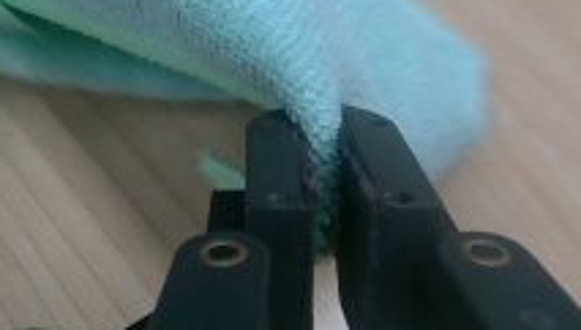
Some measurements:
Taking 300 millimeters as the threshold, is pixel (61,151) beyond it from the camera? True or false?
False
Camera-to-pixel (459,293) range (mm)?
67 millimeters
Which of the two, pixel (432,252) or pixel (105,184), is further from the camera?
Pixel (105,184)
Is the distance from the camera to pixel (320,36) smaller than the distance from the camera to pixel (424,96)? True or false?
True
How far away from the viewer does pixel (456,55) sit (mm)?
200 millimeters
